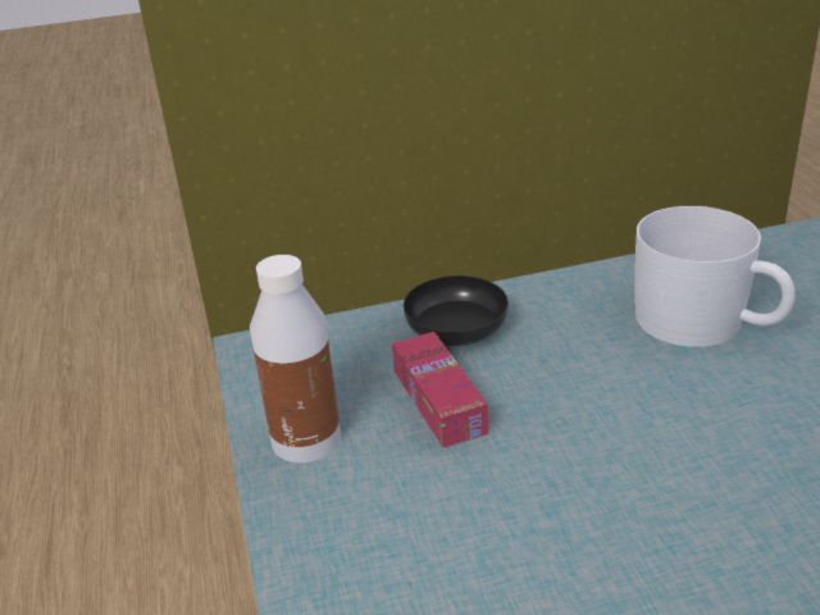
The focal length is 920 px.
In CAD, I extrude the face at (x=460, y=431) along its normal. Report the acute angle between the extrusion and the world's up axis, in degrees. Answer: 90
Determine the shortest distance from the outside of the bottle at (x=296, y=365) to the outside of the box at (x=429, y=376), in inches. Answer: 2.5
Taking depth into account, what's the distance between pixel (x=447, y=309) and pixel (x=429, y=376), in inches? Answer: 5.3
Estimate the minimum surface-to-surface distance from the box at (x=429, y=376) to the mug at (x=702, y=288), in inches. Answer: 6.9
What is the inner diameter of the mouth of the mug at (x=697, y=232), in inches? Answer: 3.8
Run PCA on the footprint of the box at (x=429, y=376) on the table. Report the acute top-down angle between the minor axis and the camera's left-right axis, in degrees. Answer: 19
